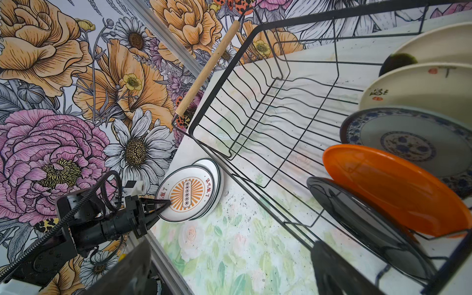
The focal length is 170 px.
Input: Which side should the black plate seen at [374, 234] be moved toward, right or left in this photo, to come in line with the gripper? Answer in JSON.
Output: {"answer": "left"}
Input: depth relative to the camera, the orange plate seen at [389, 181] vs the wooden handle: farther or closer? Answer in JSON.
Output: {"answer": "closer"}
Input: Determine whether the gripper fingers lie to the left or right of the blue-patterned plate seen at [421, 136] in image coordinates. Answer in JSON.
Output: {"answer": "left"}
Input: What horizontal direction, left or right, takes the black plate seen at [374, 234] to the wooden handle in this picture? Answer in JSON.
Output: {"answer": "left"}
